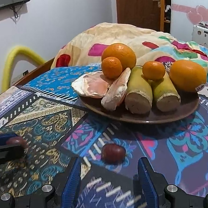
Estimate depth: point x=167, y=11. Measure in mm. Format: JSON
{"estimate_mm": 1506}
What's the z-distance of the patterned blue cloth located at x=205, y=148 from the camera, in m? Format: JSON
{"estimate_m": 0.136}
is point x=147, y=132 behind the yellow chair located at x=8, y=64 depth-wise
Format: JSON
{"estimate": false}
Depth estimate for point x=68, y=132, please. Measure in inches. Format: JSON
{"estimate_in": 7.0}
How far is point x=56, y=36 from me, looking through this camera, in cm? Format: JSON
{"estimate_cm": 143.5}
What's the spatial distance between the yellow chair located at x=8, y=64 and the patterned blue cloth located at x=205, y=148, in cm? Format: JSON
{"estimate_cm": 132.2}
